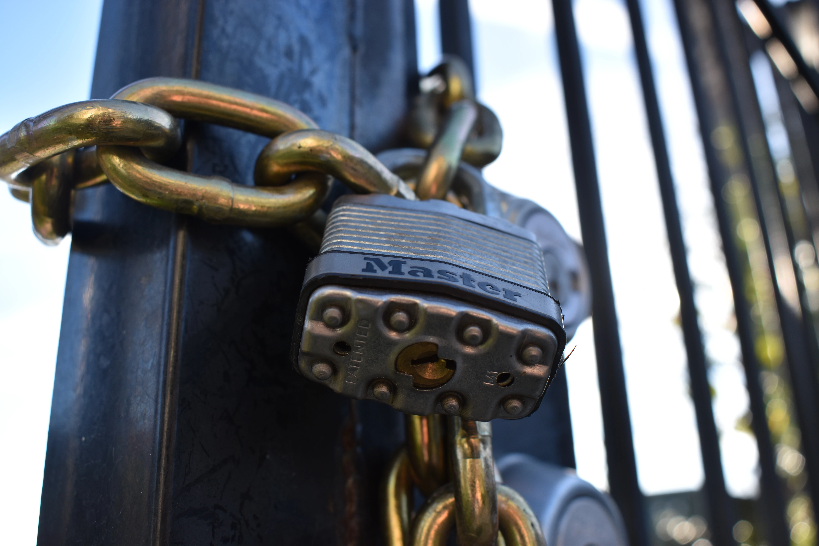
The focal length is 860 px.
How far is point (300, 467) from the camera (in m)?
0.191
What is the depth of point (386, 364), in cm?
15.9
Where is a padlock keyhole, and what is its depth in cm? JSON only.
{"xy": [425, 365], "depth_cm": 16.5}
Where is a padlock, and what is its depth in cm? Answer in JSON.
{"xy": [429, 310], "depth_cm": 15.5}
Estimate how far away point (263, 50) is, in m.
0.216
